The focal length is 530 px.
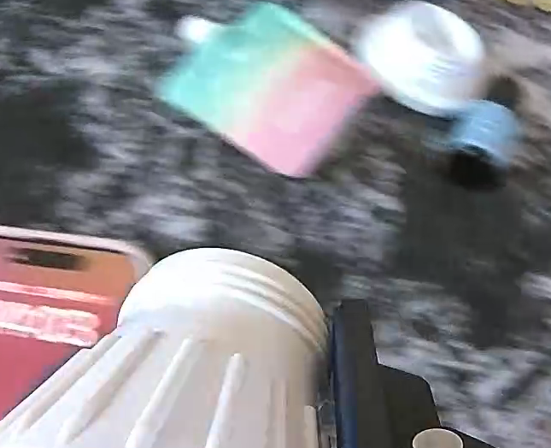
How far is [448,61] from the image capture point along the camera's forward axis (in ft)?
0.690

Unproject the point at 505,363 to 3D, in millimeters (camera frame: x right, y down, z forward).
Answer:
(82, 53, 186)

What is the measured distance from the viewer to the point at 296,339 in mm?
109

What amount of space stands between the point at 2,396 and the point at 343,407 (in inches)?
4.45

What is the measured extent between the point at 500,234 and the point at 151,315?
0.520 feet

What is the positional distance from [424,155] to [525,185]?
51mm

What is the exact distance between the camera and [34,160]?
190 millimetres

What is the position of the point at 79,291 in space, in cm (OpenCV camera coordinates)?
(-6.3, 2.3, 17.0)

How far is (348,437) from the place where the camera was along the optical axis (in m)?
0.083

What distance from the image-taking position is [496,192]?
223 millimetres

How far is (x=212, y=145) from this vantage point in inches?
8.20

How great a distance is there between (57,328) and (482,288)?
0.151 m

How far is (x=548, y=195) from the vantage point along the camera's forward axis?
22.9 cm

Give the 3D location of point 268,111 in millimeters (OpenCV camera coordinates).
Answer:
(-3, -44, 215)

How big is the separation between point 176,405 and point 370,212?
0.140 metres

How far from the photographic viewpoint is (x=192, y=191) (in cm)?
19.8

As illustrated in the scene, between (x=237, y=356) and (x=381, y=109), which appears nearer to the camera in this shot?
(x=237, y=356)

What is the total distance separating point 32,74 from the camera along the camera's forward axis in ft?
0.682

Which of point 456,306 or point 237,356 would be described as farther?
point 456,306

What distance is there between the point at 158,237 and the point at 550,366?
5.98 inches
